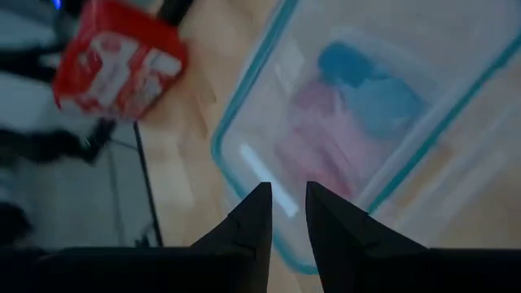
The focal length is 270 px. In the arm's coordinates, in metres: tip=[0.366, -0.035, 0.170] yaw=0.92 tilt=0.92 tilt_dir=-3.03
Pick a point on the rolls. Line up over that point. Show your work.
Rolls: pixel (321, 134)
Spot straight below the gripper: (405, 206)
Gap right in the image ≈ -0.075 m
Gap up in the image ≈ 0.080 m
Image right, in the arm's axes = (cos(yaw), sin(yaw)) = (cos(0.92), sin(0.92)) = (0.606, 0.796)
Image up, in the arm's axes = (-sin(yaw), cos(yaw)) = (-0.796, 0.606)
Move = gap right · image right + gap up · image up = -0.075 · (0.606, 0.796) + 0.080 · (-0.796, 0.606) = (-0.109, -0.011) m
Goal = tip + move = (0.366, -0.035) + (-0.109, -0.011) = (0.257, -0.046) m
Distance to move = √((-0.109)² + (-0.011)²) = 0.110 m
Lined up before the move (within 0.02 m)? 0.110 ≥ 0.02, so no
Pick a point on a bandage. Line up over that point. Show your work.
Bandage: pixel (370, 85)
Spot straight below the gripper: (405, 206)
Gap right in the image ≈ -0.016 m
Gap up in the image ≈ 0.120 m
Image right, in the arm's axes = (cos(yaw), sin(yaw)) = (cos(0.92), sin(0.92)) = (0.606, 0.796)
Image up, in the arm's axes = (-sin(yaw), cos(yaw)) = (-0.796, 0.606)
Move = gap right · image right + gap up · image up = -0.016 · (0.606, 0.796) + 0.120 · (-0.796, 0.606) = (-0.105, 0.060) m
Goal = tip + move = (0.366, -0.035) + (-0.105, 0.060) = (0.261, 0.025) m
Distance to move = √((-0.105)² + 0.060²) = 0.121 m
Lined up before the move (within 0.02 m)? 0.121 ≥ 0.02, so no
